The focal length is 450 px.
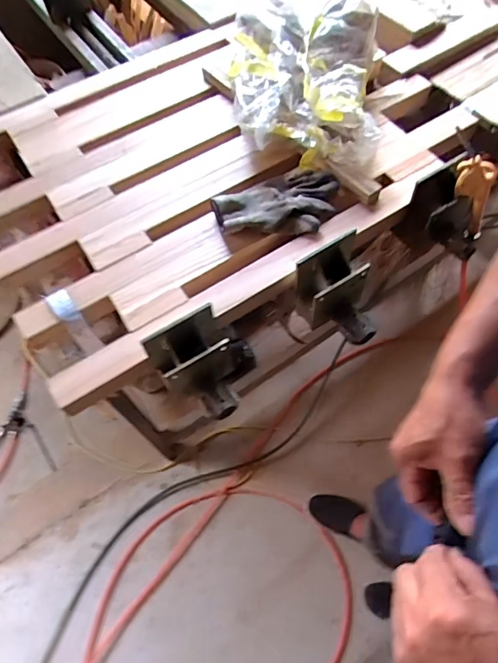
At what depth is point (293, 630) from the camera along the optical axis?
3.801 feet

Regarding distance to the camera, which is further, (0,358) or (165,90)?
(0,358)

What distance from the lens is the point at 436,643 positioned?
296 mm

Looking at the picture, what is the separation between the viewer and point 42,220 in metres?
0.839

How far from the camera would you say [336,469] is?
1307 millimetres

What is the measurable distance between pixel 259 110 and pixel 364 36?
24.9cm

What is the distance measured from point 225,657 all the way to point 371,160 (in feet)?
4.020

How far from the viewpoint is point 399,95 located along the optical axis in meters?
0.828

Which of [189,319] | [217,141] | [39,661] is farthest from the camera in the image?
[39,661]

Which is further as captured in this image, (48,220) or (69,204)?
(48,220)

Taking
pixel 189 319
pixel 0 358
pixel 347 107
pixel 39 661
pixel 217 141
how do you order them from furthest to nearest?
pixel 0 358, pixel 39 661, pixel 217 141, pixel 347 107, pixel 189 319

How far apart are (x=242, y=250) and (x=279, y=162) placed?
0.202m

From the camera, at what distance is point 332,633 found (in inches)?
44.77

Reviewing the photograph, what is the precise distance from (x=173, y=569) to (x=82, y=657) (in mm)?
298

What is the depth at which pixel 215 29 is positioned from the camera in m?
0.842

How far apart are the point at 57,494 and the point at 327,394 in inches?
34.36

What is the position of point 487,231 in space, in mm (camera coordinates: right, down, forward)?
(747, -314, 1400)

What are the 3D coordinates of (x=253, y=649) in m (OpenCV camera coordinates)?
(0.013, 0.833, 1.146)

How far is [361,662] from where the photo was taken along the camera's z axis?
1.096 metres

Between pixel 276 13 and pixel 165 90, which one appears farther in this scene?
pixel 165 90

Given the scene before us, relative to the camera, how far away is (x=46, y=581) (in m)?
1.232

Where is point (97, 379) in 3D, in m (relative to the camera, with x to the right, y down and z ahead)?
(-0.209, 0.067, 0.624)

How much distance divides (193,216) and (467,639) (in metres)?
0.647
